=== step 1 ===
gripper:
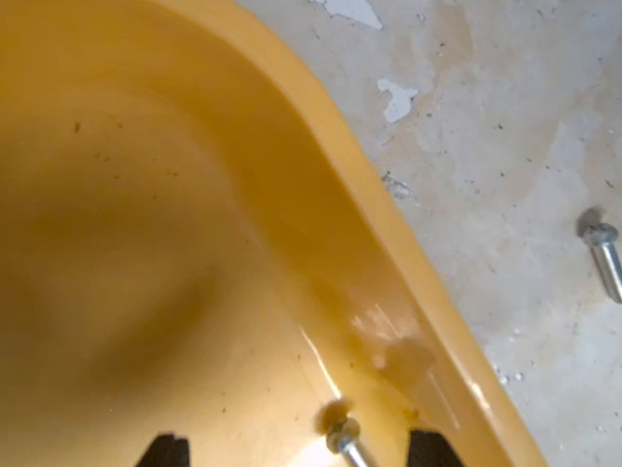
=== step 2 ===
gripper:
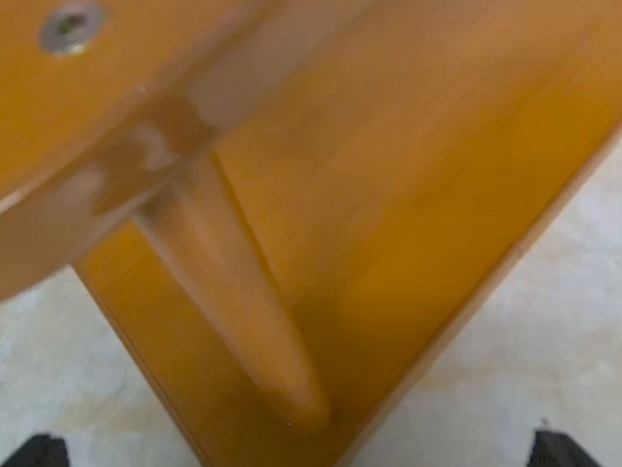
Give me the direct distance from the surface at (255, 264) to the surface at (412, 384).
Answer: Around 4 inches
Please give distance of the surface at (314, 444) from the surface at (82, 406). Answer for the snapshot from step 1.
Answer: Around 2 inches
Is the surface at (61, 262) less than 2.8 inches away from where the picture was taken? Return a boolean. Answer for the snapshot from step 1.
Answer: False
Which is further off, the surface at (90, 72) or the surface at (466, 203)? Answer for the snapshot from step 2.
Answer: The surface at (466, 203)
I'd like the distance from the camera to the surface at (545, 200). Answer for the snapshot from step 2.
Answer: Around 8 inches
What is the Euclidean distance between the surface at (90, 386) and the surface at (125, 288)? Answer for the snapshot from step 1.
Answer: Around 1 inch
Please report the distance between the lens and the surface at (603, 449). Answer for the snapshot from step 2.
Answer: Around 6 inches
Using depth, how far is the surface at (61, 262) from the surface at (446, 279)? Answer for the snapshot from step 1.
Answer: Around 4 inches
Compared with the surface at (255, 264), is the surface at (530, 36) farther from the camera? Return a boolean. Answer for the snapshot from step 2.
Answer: True
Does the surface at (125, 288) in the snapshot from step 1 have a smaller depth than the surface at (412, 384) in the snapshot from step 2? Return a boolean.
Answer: True
